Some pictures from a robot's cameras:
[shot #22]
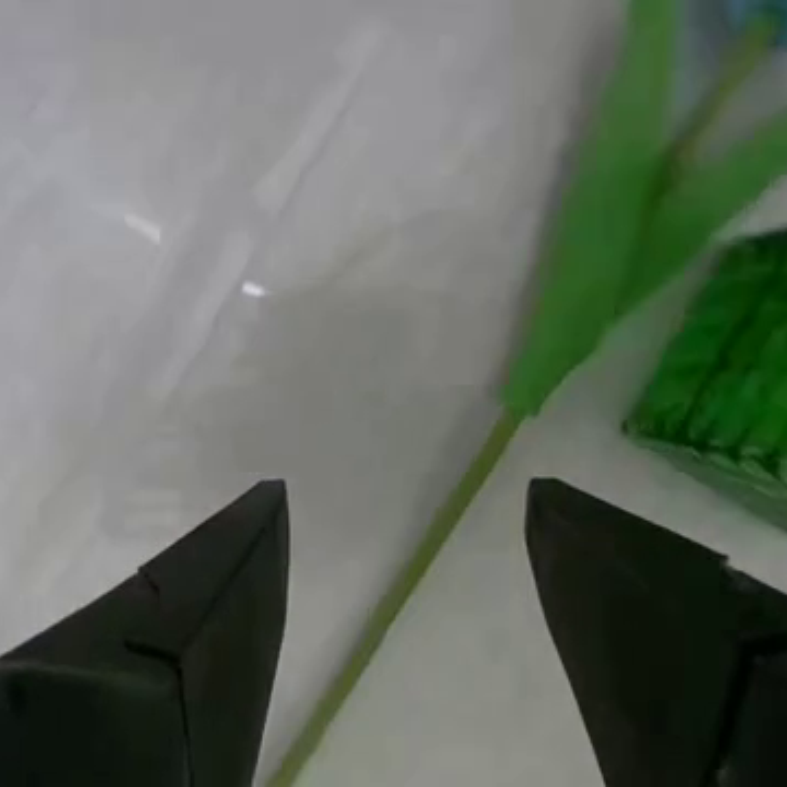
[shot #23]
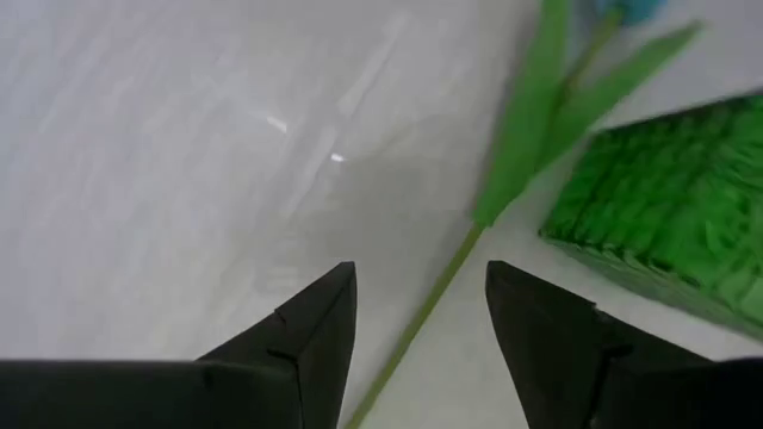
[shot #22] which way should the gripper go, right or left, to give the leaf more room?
left
